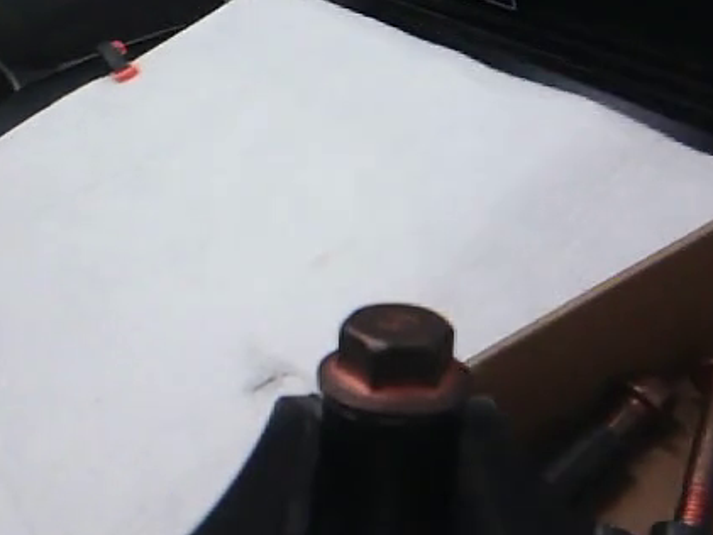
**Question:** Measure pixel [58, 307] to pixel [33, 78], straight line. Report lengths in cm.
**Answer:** 102.3 cm

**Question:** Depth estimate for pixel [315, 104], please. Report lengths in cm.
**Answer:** 48.2 cm

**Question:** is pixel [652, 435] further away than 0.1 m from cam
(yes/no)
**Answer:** yes

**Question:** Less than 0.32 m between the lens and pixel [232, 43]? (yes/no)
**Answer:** no

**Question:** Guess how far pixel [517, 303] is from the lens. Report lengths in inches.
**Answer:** 12.2 in

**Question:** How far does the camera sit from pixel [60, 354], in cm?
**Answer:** 38.7 cm

